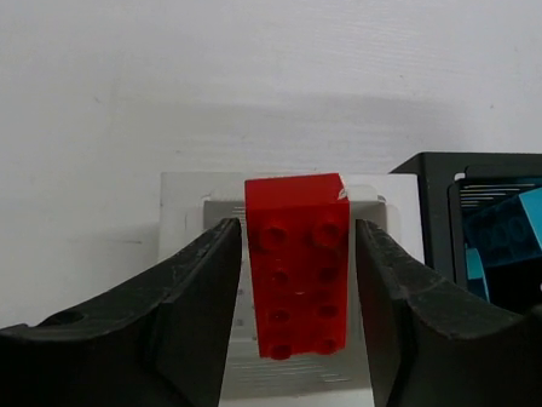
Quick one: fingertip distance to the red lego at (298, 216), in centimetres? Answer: 0.8 cm.
